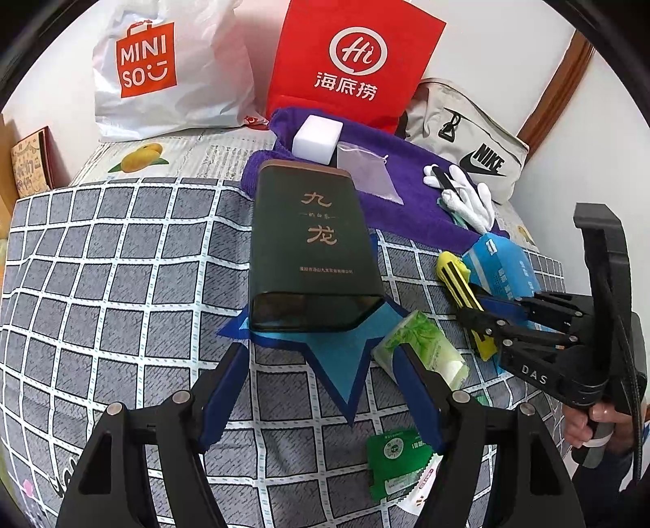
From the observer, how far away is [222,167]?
25.4cm

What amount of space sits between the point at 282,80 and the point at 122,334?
1.251 feet

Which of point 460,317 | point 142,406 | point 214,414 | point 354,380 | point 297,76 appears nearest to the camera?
point 214,414

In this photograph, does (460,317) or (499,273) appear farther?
(499,273)

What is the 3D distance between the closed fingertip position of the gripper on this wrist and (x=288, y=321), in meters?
0.040

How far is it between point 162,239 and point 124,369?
0.358 feet

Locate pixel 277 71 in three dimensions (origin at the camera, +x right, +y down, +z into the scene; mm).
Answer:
(-64, -313, 267)

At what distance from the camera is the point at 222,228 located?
0.635ft

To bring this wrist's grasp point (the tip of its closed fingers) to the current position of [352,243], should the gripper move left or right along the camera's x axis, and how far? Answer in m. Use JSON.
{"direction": "right", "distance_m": 0.020}

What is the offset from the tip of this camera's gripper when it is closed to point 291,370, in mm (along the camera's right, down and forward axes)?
(-20, 26, 34)

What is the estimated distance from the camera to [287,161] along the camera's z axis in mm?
182

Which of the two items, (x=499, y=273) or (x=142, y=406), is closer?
(x=142, y=406)

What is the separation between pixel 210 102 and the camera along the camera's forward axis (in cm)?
23.9

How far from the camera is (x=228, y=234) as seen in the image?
0.644ft

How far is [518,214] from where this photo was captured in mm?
584

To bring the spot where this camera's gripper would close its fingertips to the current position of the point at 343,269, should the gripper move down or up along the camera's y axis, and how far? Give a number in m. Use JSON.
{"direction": "up", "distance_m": 0.042}

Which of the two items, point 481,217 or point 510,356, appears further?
point 481,217

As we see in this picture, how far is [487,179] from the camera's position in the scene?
0.403 metres

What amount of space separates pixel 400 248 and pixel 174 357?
0.230m

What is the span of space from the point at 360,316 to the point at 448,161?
385 millimetres

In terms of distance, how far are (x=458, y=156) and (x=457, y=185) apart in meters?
0.097

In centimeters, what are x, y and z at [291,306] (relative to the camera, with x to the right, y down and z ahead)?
(-1.6, 1.4, 14.0)

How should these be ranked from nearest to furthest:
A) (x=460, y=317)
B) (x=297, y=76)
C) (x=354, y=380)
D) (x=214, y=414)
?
(x=214, y=414) → (x=354, y=380) → (x=460, y=317) → (x=297, y=76)

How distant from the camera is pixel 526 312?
6.26 inches

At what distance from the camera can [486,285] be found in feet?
0.791

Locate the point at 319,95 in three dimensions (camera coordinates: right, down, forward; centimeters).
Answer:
(-0.3, -29.1, 30.8)

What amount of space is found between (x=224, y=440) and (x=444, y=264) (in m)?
0.231
